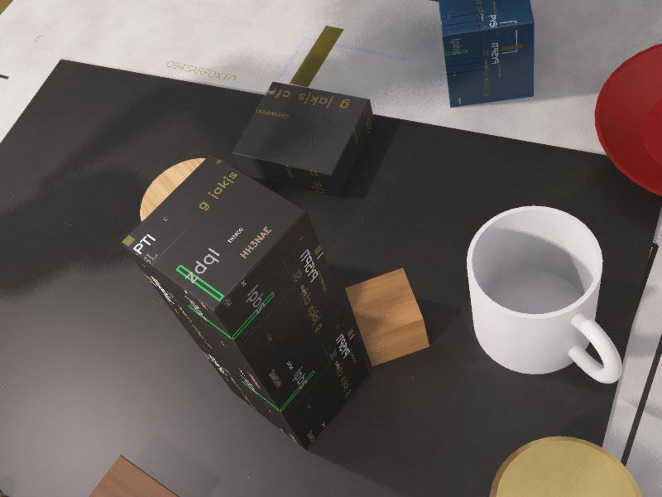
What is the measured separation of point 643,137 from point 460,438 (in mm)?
272

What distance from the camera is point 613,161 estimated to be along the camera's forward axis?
1.949 feet

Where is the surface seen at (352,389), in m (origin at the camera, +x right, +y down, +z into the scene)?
(0.014, 0.095, 0.558)

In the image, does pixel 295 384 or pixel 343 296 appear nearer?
pixel 295 384

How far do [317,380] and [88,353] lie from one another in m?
0.207

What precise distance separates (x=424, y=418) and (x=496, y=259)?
4.58 inches

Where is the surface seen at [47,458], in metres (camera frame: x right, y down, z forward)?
(-0.199, 0.147, 0.581)

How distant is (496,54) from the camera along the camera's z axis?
24.92 inches

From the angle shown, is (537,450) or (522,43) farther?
(522,43)

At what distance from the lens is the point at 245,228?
408mm

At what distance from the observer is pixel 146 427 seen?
0.579 meters

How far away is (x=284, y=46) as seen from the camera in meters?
0.762

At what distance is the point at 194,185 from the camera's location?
1.410 feet

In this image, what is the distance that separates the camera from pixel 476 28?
61.4 centimetres

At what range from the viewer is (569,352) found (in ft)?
1.721

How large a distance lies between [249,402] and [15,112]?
1.339ft

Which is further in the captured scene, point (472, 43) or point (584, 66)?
point (584, 66)
